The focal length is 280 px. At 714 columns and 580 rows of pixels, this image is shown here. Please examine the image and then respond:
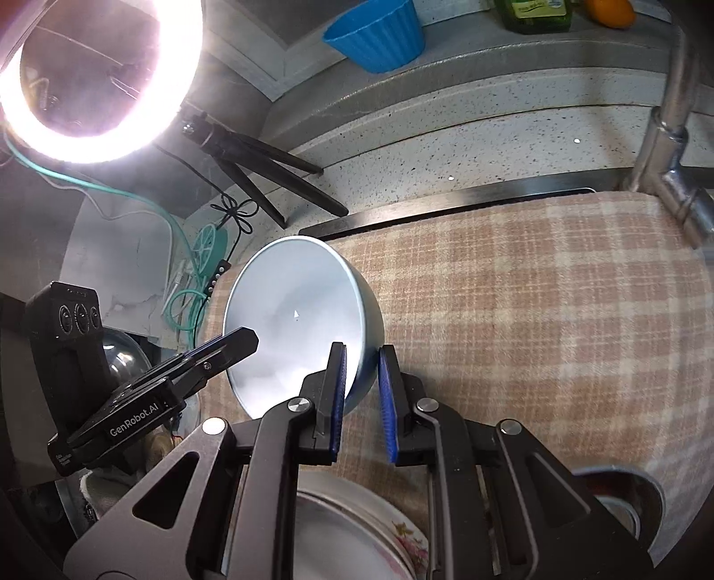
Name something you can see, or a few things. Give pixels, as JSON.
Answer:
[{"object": "floral plate", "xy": [402, 536]}]

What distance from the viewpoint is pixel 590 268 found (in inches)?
5.56

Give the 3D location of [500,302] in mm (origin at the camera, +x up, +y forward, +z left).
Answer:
(-14, 175, -100)

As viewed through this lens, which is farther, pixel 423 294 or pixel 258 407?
pixel 423 294

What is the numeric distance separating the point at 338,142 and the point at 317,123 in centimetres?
3.8

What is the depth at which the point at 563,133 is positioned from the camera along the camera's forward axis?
0.634ft

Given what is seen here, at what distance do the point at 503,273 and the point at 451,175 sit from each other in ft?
0.43

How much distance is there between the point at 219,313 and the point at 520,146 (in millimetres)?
440

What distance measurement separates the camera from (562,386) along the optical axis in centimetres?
13.4

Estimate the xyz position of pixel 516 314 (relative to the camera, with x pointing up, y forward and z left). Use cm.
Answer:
(-2.3, 16.6, -10.9)

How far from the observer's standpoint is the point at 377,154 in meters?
0.32

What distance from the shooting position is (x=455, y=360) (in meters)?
0.18

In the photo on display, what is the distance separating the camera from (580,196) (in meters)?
0.15

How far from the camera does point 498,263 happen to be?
0.602 ft

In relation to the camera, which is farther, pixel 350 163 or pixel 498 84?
pixel 350 163

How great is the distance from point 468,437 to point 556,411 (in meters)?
0.13

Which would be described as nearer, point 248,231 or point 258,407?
point 258,407

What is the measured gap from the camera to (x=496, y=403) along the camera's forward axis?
6.12 inches
